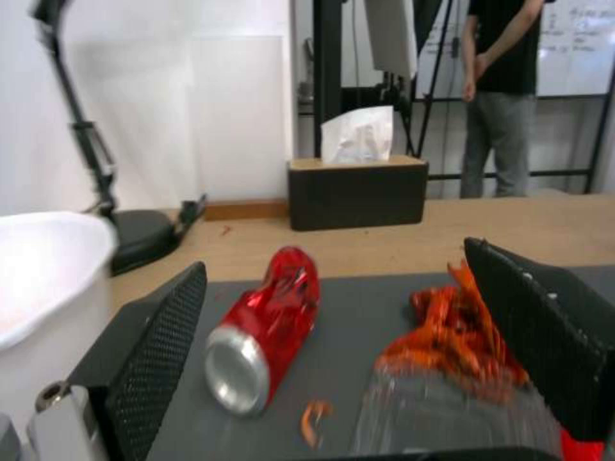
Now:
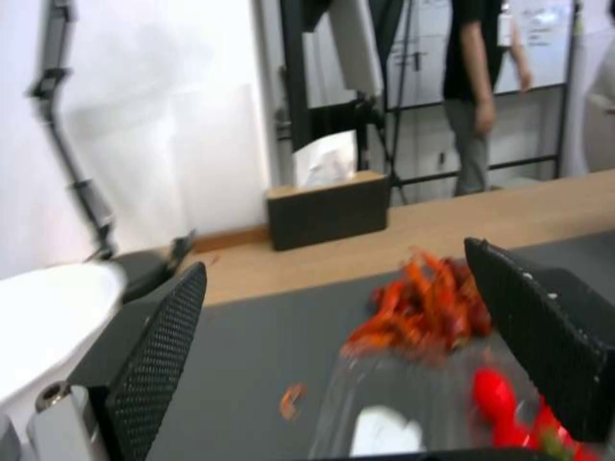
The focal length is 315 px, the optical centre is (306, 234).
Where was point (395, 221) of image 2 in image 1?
[431, 216]
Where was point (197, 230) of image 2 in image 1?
[209, 194]
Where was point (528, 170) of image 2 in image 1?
[556, 182]
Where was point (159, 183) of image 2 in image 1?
[171, 137]
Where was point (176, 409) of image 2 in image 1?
[169, 407]
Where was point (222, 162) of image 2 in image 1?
[242, 122]
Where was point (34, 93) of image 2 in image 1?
[37, 15]
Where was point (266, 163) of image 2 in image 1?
[291, 130]
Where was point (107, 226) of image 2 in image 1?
[111, 177]
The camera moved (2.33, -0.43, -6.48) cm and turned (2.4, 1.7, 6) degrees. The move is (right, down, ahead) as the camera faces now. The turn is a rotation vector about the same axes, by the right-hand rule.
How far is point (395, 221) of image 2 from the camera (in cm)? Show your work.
Same point in image 1: (431, 216)
Lens distortion: small
Without the rotation = (431, 216) rotated by (-2.4, -1.7, -6) degrees = (418, 217)
Parallax in x = 418 - 395 = 23 px
Pixels from centre = 418 - 306 = 112 px
Depth = (focal length * move right - pixels from centre * move ahead) / parallax = (315 * 2.33 - 112 * (-6.48)) / 23 = (733.95 - (-725.76)) / 23 = 1459.71 / 23 = 63.5 cm
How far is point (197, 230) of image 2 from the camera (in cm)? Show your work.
Same point in image 1: (209, 194)
Lens distortion: small, but non-square pixels can throw off triangulation
Estimated depth ≈ 63.9 cm
